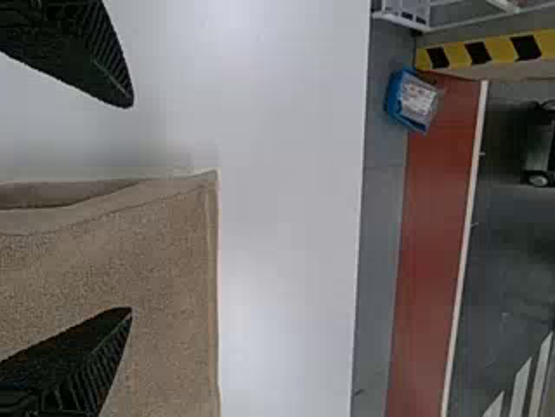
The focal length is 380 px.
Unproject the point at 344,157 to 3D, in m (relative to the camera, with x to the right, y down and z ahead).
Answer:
(0.075, -0.058, 0.421)

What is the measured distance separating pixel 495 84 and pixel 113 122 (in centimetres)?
296.2

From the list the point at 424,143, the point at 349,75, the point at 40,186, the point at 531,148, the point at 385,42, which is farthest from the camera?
the point at 531,148

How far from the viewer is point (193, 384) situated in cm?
33.0

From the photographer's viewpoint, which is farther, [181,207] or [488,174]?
[488,174]

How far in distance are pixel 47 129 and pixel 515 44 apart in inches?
71.24

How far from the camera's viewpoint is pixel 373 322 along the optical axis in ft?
6.760

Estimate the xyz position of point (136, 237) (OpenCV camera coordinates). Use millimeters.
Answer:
(-99, 20, 265)

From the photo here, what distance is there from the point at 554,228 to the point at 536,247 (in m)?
0.594

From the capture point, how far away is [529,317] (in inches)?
172.41

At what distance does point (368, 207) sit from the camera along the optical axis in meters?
1.840

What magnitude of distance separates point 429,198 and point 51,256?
227.0cm

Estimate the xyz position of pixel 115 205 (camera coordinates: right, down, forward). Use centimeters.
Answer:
(-10.6, -0.2, 24.8)

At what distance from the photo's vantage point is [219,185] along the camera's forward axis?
0.325 metres

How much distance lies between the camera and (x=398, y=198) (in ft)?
6.572

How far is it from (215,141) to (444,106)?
218.3 centimetres

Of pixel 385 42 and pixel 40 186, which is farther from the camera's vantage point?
pixel 385 42

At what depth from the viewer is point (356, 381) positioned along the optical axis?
2.047 metres

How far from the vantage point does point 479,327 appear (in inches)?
128.51

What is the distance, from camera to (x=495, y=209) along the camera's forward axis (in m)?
3.022

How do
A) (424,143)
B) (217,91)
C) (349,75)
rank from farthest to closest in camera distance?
(424,143)
(349,75)
(217,91)

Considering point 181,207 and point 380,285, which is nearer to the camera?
point 181,207

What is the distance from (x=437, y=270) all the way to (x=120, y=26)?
2.597 m
